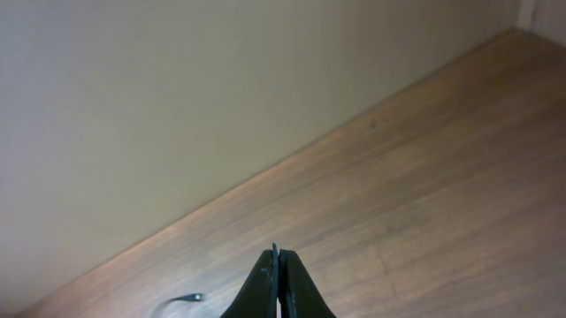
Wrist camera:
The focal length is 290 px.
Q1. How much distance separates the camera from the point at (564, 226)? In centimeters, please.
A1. 40 centimeters.

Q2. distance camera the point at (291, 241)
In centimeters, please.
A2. 58 centimeters from the camera.

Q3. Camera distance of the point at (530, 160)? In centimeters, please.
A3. 46 centimeters.

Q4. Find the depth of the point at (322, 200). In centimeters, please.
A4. It's about 60 centimeters away.

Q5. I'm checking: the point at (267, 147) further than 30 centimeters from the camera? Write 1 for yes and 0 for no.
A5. 1

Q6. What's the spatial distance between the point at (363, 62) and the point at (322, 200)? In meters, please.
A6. ~0.30 meters

